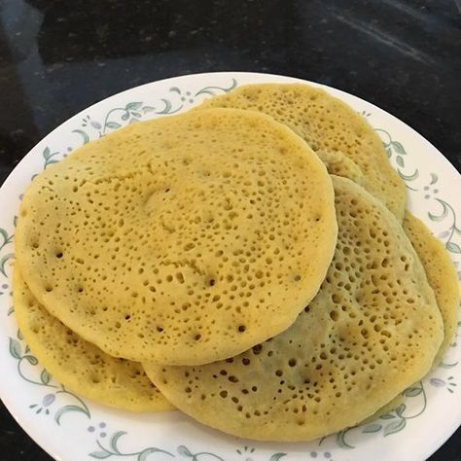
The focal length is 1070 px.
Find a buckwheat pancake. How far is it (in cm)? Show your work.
Location: (179, 234)
Endpoints: (18, 264), (334, 208)
Span in the image = √((334 - 18)² + (264 - 208)²) = 321 px
True span ≈ 15.8 cm
Distance from the camera = focal length · true span / span in the image = 1070 · 15.8 / 321 = 52.7 cm
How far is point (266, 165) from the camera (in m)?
0.54
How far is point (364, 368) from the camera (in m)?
0.51
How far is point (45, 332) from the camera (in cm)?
52.1
